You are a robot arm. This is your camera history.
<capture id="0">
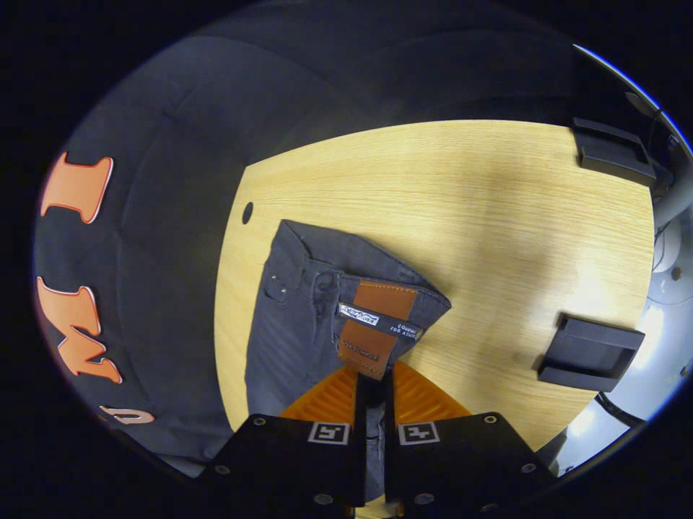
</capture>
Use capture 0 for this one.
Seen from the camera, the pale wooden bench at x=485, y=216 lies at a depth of 14 cm.
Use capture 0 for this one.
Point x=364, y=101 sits 55 cm from the camera.
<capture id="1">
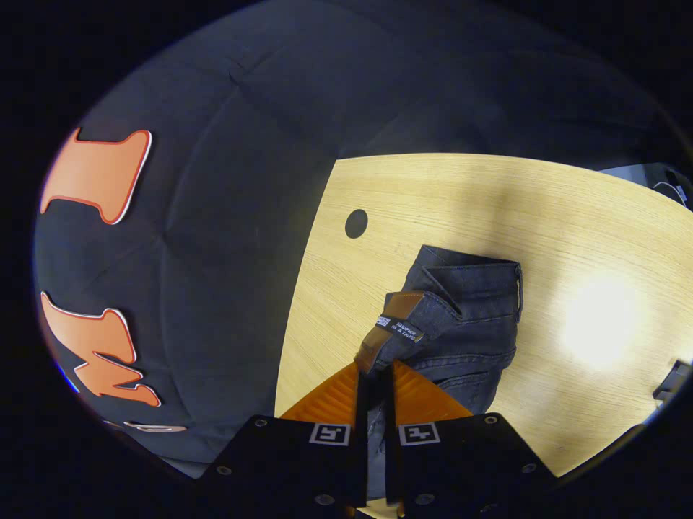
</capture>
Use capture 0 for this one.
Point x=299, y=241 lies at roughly 28 cm from the camera.
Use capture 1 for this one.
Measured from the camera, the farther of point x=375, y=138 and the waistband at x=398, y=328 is point x=375, y=138.
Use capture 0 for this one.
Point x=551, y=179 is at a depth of 11 cm.
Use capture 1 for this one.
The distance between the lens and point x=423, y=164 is 33 cm.
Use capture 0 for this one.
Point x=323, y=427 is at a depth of 6 cm.
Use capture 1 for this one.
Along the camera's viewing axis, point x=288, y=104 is 32 cm out.
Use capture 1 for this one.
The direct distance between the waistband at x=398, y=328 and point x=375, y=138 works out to 54 cm.
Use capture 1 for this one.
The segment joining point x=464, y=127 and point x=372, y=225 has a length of 45 cm.
